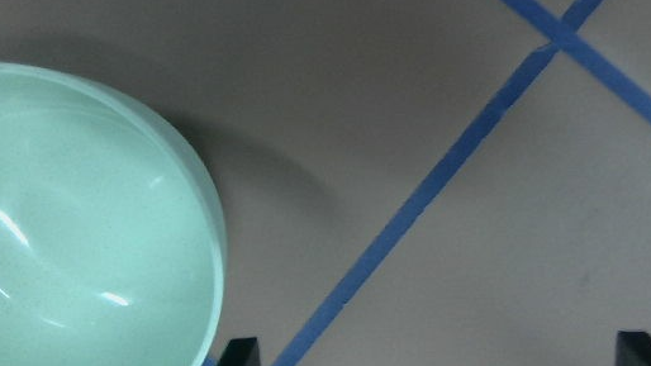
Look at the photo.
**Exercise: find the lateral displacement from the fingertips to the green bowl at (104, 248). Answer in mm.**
Left: 140 mm

